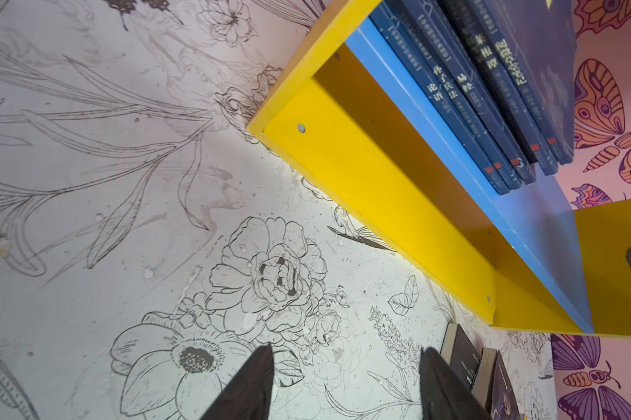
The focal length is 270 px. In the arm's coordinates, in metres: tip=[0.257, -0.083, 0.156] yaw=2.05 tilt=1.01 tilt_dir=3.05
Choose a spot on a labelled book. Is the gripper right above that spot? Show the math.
Labelled book: pixel (418, 0)
Spot straight below the gripper: (210, 336)
Offset right in the image ≈ 0.033 m
Offset up in the image ≈ 0.169 m
Image right, in the arm's axes = (cos(yaw), sin(yaw)) = (cos(2.05), sin(2.05)) = (-0.461, 0.887)
Image up, in the arm's axes = (-sin(yaw), cos(yaw)) = (-0.887, -0.461)
Move = offset right * image right + offset up * image up = 0.033 * (-0.461, 0.887) + 0.169 * (-0.887, -0.461) = (-0.165, -0.049) m
Goal = tip + move = (0.257, -0.083) + (-0.165, -0.049) = (0.092, -0.132) m
Distance to move = sqrt((-0.165)^2 + (-0.049)^2) = 0.172 m
Lined up (within 0.02 m)? 0.172 >= 0.02, so no
